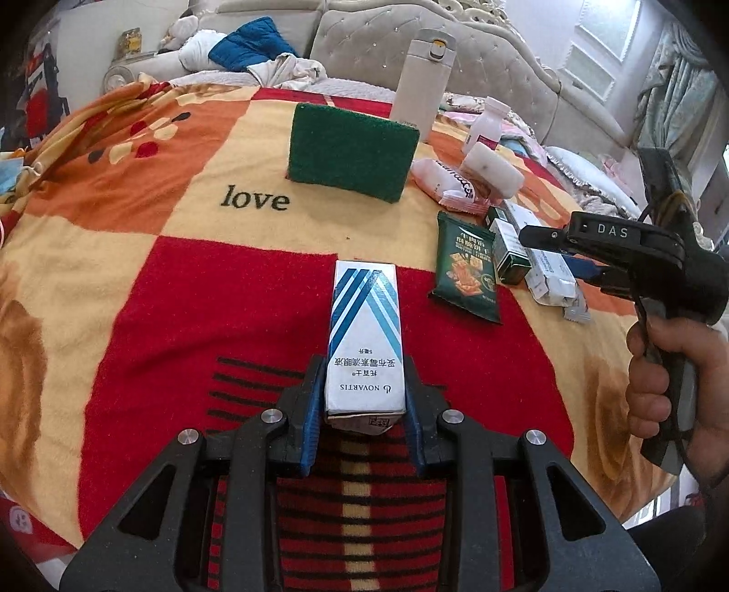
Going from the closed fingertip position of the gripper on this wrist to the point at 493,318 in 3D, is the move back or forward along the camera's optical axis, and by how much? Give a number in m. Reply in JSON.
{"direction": "forward", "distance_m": 0.028}

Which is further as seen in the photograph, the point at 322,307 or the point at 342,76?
the point at 342,76

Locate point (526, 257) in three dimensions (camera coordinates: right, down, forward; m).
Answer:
(0.128, -0.030, 0.188)

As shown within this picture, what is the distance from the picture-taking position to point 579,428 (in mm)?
125

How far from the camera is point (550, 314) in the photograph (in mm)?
185

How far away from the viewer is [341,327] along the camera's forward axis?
108 mm

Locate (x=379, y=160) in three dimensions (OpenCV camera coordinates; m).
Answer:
(0.015, -0.105, 0.196)

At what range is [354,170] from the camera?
0.673ft

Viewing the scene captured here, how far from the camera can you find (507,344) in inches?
6.15

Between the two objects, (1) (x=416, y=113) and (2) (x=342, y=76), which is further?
(2) (x=342, y=76)

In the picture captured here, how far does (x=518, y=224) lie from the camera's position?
0.216m

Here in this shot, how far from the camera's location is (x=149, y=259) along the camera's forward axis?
138 mm

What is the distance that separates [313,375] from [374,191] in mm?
168

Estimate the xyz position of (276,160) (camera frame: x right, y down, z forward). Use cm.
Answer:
(-7.8, -12.8, 23.3)

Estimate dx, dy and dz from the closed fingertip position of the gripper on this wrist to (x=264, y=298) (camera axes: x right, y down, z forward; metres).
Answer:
(-0.050, -0.034, 0.011)

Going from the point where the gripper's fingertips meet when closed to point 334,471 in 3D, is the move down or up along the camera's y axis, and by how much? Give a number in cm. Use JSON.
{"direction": "down", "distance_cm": 3.6}

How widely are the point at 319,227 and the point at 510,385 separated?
0.157 metres

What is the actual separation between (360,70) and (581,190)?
4.320ft

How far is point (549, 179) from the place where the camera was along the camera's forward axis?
462mm

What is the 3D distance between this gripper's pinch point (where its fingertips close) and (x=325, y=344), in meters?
0.021

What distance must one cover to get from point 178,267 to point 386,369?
5.16 inches

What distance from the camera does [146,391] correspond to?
9.5cm

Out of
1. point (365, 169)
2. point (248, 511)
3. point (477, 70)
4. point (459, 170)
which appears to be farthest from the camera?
point (477, 70)

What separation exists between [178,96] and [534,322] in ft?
2.031

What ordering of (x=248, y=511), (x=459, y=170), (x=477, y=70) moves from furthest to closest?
(x=477, y=70), (x=459, y=170), (x=248, y=511)

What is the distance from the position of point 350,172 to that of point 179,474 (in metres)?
0.217

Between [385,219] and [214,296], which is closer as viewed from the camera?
[214,296]
